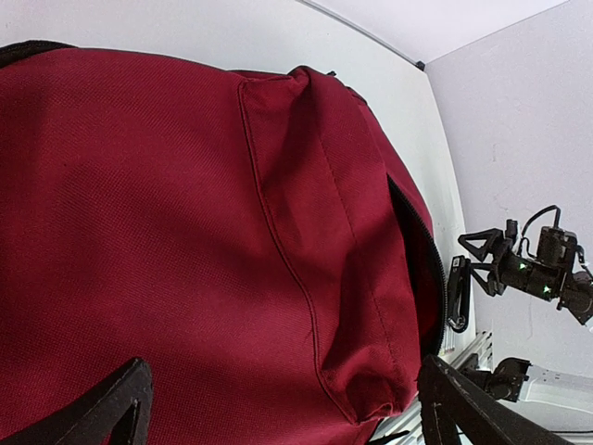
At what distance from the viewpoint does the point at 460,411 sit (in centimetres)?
6.6

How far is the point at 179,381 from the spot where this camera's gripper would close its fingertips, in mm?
55

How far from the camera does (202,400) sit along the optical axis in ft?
0.39

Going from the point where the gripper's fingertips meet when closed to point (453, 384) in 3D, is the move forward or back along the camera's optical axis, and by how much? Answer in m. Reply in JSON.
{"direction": "back", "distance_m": 0.021}

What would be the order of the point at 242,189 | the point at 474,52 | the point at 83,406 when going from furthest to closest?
1. the point at 474,52
2. the point at 242,189
3. the point at 83,406

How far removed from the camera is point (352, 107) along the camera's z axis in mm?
169

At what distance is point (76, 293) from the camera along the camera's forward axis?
0.10 metres

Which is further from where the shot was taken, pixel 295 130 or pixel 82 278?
pixel 295 130

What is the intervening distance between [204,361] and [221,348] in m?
0.01

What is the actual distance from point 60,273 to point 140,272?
0.109 feet

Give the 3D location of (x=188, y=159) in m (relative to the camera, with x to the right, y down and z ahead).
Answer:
(-0.046, -0.026, 0.139)

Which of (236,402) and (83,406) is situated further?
(236,402)

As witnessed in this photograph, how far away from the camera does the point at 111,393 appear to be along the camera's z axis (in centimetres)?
6.6

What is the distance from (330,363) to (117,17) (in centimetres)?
38.3

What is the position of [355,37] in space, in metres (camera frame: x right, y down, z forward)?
(0.131, -0.353, 0.545)

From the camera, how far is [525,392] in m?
0.40

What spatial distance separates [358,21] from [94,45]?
1.797 feet

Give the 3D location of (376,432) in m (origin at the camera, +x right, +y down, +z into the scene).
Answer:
(0.129, 0.317, 0.378)

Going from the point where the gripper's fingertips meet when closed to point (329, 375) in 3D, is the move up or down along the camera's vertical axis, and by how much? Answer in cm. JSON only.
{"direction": "down", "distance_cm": 4.0}

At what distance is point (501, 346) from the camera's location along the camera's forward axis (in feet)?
2.06

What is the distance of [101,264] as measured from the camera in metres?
0.11

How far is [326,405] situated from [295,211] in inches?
4.49

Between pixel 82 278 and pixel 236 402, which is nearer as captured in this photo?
pixel 82 278

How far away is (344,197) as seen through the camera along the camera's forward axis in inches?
6.57

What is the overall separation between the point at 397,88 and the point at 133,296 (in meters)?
0.64

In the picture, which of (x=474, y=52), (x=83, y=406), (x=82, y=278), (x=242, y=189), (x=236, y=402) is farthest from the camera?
(x=474, y=52)

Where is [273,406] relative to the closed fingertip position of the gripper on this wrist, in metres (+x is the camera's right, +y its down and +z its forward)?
(-0.008, 0.044, 0.047)
